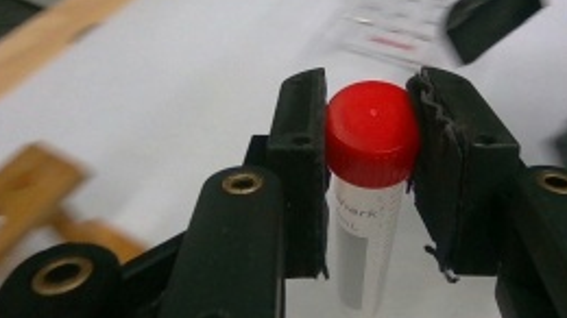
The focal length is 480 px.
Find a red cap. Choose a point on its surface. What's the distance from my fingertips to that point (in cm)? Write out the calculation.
Where the fingertips would meet: pixel (367, 125), depth ≈ 11.4 cm
Red cap: pixel (374, 136), depth ≈ 8.4 cm
Forward = object depth - fingertip depth = 8.4 - 11.4 = -3.0 cm
Right of the fingertips ≈ -0.1 cm
Down from the fingertips ≈ 0.0 cm
Total distance = √(forward² + right² + down²) = √((-3.0)² + (-0.1)² + 0.0²) = 3.0 cm
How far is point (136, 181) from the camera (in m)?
0.308
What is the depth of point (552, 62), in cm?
37.4
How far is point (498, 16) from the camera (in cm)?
17.3
